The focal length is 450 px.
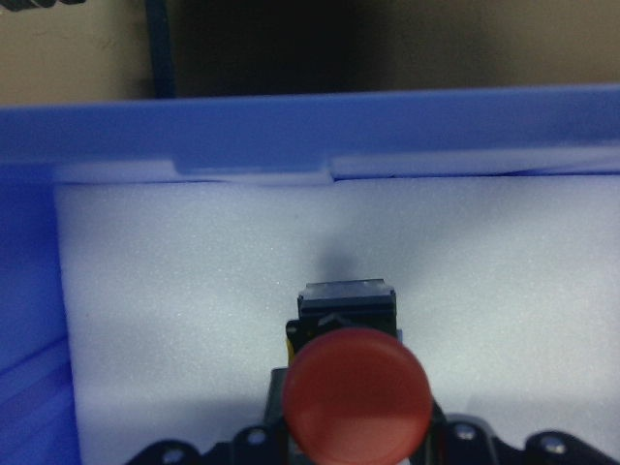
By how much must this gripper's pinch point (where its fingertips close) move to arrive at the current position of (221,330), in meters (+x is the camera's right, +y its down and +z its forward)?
(-0.053, -0.013, 0.045)

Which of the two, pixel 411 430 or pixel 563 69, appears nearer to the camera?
pixel 411 430

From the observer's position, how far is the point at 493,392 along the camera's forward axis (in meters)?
0.20

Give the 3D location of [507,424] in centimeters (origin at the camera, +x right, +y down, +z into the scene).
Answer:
(8.8, 8.7, 20.2)

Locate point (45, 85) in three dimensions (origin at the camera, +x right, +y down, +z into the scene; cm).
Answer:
(-13.5, -7.5, 22.8)

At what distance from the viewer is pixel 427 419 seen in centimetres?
11.9

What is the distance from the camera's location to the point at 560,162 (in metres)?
0.12

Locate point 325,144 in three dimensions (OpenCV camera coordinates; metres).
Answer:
(0.003, -0.017, 0.088)

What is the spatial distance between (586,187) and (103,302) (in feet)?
0.71

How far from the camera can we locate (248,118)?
88mm

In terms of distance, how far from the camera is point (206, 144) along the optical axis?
0.292ft

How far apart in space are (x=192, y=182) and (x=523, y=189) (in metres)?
0.14

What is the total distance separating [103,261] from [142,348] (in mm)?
44

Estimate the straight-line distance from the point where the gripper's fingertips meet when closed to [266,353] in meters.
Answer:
0.06

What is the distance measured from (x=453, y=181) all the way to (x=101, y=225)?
0.513 feet

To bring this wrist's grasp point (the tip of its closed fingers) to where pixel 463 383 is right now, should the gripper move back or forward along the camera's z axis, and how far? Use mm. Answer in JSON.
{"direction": "forward", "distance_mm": 41}

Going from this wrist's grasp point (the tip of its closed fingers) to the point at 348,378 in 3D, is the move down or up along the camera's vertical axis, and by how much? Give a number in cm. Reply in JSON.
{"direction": "up", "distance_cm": 1.9}

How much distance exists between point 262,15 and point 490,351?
0.19m

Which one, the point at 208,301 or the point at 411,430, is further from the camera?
the point at 208,301

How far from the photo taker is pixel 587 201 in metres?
0.19

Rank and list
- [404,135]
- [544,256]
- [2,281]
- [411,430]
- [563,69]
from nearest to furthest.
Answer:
1. [404,135]
2. [411,430]
3. [2,281]
4. [544,256]
5. [563,69]

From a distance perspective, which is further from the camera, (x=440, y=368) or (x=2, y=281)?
(x=440, y=368)

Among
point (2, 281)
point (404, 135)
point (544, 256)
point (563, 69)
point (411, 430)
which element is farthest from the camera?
point (563, 69)

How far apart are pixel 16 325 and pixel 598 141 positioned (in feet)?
0.67

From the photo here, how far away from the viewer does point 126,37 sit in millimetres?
223

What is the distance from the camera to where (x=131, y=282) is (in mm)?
204

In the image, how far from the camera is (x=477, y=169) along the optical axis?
15.4 cm
